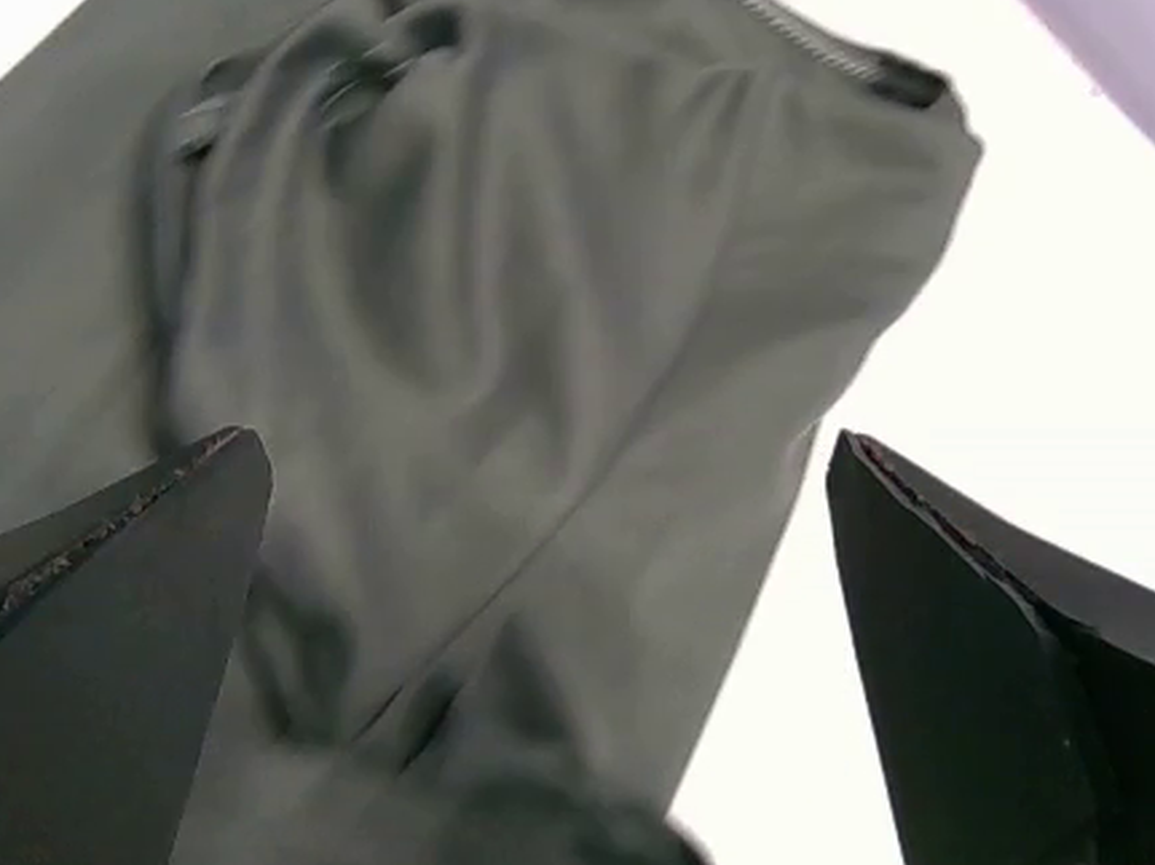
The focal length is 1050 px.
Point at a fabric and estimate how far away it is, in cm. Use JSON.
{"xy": [430, 172], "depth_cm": 21.7}
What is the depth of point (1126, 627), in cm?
8.1
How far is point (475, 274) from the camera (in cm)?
22.1
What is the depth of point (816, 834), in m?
0.25
